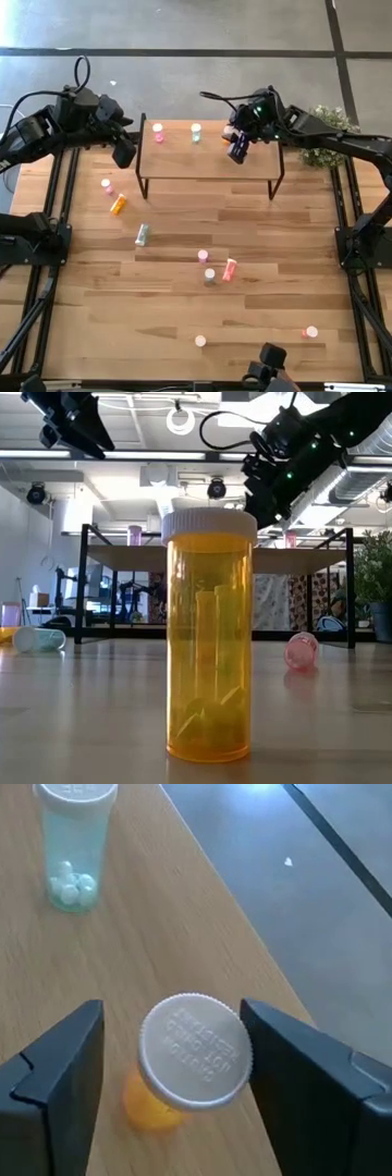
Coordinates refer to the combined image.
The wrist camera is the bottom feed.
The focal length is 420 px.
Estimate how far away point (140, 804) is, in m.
0.22
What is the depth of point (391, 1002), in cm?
138.4
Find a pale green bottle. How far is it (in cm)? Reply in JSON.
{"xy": [73, 829], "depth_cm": 13.8}
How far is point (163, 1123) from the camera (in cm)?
13.8
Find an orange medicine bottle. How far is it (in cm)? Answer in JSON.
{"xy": [189, 1060], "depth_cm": 9.2}
